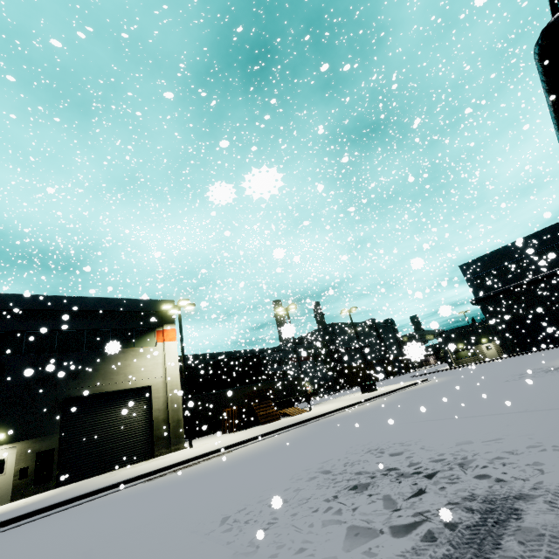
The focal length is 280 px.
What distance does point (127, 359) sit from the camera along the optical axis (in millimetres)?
19531

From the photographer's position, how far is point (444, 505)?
4258 millimetres

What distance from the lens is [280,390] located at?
112 ft

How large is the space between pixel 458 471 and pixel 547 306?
46.7 metres

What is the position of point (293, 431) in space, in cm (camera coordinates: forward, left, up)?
(1633, -84, -890)

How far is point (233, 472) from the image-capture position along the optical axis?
9.77 meters

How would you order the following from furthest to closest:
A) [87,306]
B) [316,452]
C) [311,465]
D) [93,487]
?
[87,306]
[93,487]
[316,452]
[311,465]

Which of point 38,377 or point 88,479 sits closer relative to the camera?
point 88,479

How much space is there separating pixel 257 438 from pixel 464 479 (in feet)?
44.0

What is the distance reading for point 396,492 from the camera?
5.09 metres

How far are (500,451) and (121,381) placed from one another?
2022 cm

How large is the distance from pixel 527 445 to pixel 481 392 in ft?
33.4

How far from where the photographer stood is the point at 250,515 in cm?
561

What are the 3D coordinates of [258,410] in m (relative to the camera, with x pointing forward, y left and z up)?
(22.97, 1.76, -10.73)

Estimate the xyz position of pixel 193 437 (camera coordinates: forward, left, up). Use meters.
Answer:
(28.34, 8.72, -15.99)

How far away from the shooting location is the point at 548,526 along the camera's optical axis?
323 cm

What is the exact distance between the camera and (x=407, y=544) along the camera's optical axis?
11.5ft

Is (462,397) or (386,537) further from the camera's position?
(462,397)

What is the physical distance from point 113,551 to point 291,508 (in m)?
3.56

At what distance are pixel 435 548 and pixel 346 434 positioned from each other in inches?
357

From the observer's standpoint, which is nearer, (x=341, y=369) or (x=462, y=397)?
(x=462, y=397)

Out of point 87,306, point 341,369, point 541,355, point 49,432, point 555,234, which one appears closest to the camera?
point 49,432

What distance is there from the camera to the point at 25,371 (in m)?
4.08
